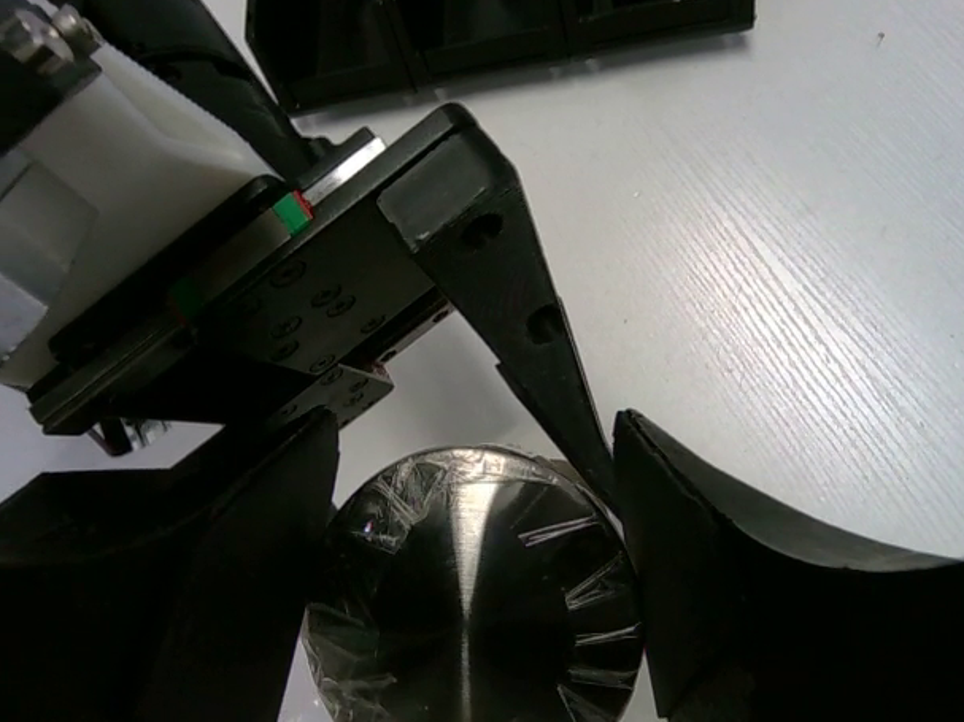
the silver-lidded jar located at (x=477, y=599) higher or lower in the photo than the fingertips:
Lower.
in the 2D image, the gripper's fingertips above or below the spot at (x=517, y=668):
Above.
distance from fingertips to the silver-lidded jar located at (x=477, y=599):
4.2 centimeters.
